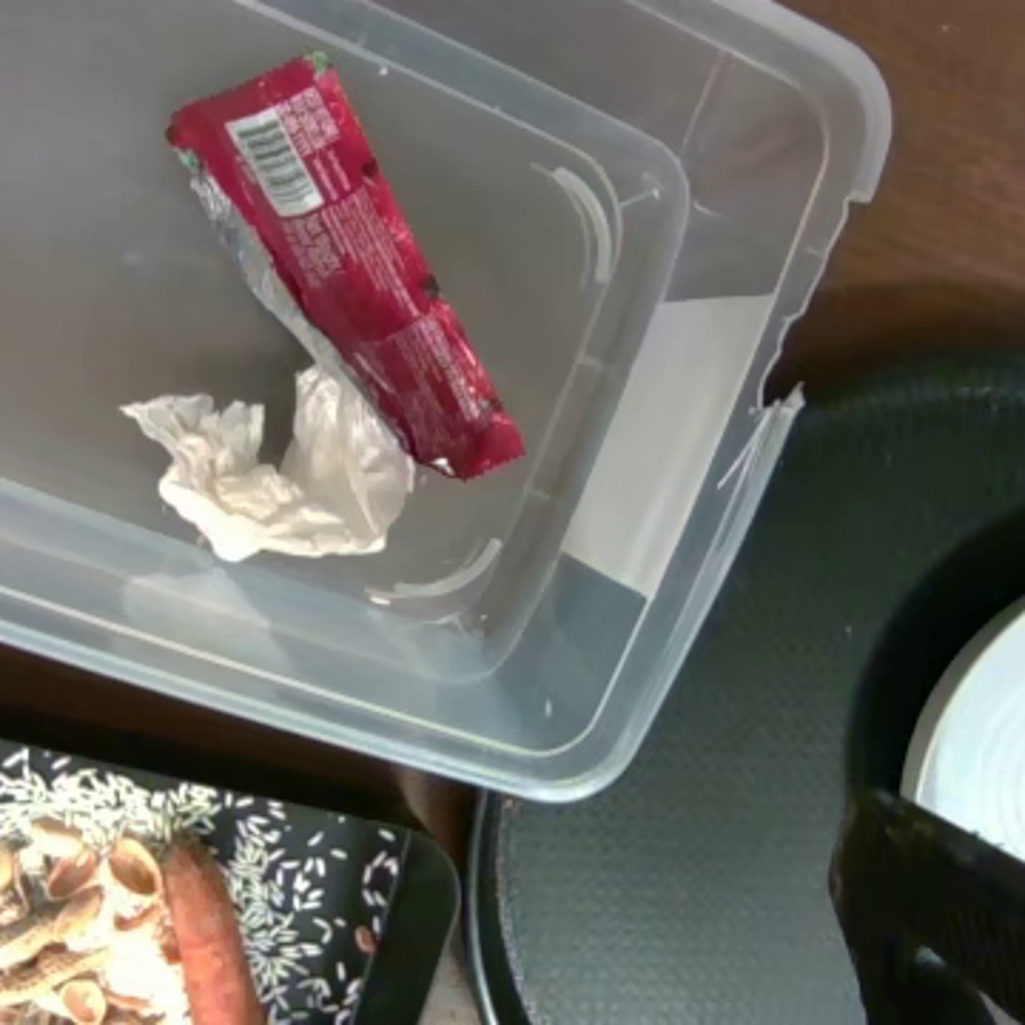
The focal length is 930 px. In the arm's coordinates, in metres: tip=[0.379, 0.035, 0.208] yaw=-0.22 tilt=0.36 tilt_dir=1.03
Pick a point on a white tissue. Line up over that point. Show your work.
White tissue: pixel (311, 511)
Where the gripper would land: (316, 557)
Error right in the picture: about -0.001 m
Error up in the picture: about 0.013 m
Picture right, in the arm's axes = (cos(yaw), sin(yaw)) = (cos(-0.22), sin(-0.22)) = (0.976, -0.218)
Picture up, in the arm's axes = (-sin(yaw), cos(yaw)) = (0.218, 0.976)
Move = error right * picture right + error up * picture up = -0.001 * (0.976, -0.218) + 0.013 * (0.218, 0.976) = (0.002, 0.013) m
New position = tip + move = (0.379, 0.035) + (0.002, 0.013) = (0.381, 0.048) m
Distance to move = sqrt(0.002^2 + 0.013^2) = 0.013 m
Lined up before moving (within 0.02 m)? 0.013 < 0.02, so yes
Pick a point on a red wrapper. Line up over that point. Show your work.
Red wrapper: pixel (271, 138)
Where the gripper would land: (316, 557)
Error right in the picture: about -0.012 m
Error up in the picture: about 0.122 m
Picture right, in the arm's axes = (cos(yaw), sin(yaw)) = (cos(-0.22), sin(-0.22)) = (0.976, -0.218)
Picture up, in the arm's axes = (-sin(yaw), cos(yaw)) = (0.218, 0.976)
Move = error right * picture right + error up * picture up = -0.012 * (0.976, -0.218) + 0.122 * (0.218, 0.976) = (0.015, 0.122) m
New position = tip + move = (0.379, 0.035) + (0.015, 0.122) = (0.394, 0.157) m
Distance to move = sqrt(0.015^2 + 0.122^2) = 0.123 m
Lined up before moving (within 0.02 m)? 0.123 >= 0.02, so no
